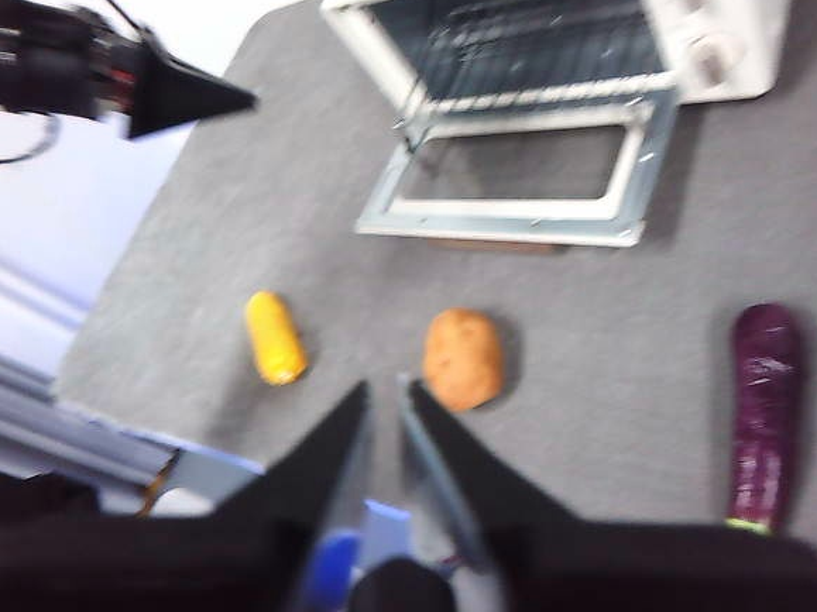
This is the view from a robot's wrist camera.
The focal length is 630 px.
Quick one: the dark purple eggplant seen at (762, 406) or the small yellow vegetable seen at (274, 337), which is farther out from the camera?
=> the small yellow vegetable
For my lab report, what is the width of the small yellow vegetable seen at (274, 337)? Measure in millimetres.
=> 50 mm
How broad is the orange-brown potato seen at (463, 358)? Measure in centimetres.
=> 6.8 cm
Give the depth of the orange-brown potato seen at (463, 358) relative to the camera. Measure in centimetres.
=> 50.0 cm
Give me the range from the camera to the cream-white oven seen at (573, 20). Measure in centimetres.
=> 63.7 cm
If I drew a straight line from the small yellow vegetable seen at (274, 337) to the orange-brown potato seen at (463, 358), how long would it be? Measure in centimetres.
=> 24.1 cm
